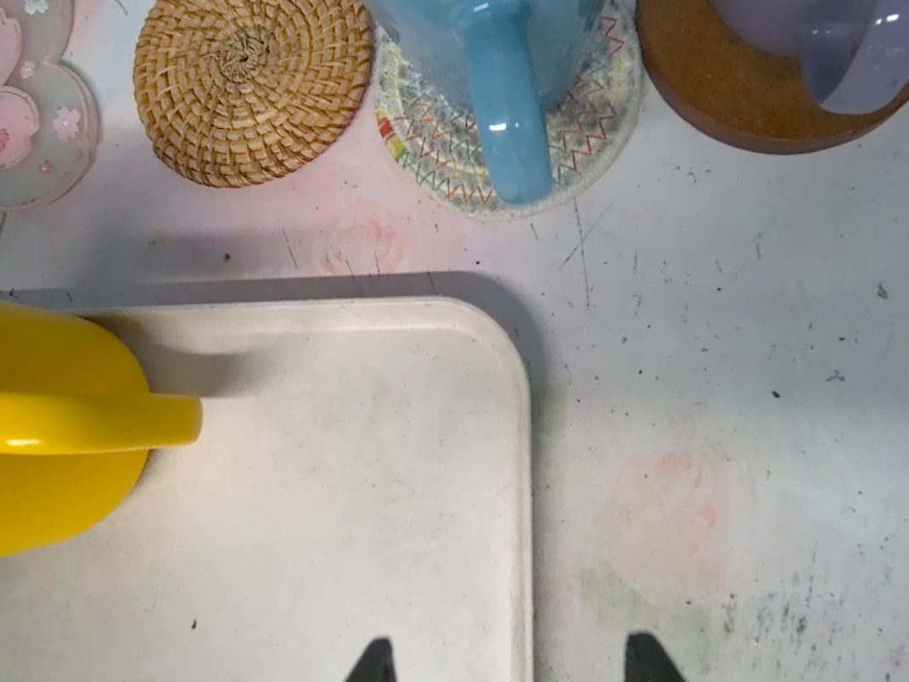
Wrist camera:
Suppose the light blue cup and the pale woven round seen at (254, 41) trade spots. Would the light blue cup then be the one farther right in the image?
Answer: no
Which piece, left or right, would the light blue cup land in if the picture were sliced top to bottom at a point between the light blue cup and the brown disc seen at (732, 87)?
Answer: left
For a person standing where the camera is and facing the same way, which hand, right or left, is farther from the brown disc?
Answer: left
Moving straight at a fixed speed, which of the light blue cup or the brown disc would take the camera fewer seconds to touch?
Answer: the light blue cup
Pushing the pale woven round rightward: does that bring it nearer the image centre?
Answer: yes
